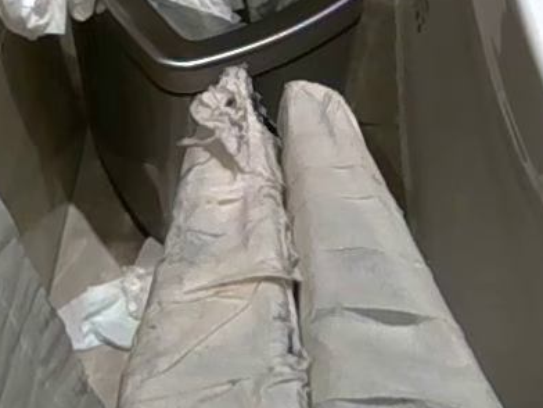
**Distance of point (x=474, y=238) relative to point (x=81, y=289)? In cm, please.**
37.2 centimetres

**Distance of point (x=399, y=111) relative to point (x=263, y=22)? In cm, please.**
43.8 centimetres

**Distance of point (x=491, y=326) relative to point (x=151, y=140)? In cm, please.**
36.3 centimetres

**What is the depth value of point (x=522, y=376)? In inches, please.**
32.6 inches

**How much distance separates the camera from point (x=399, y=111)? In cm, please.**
106.5 centimetres

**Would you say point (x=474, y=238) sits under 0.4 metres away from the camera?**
no

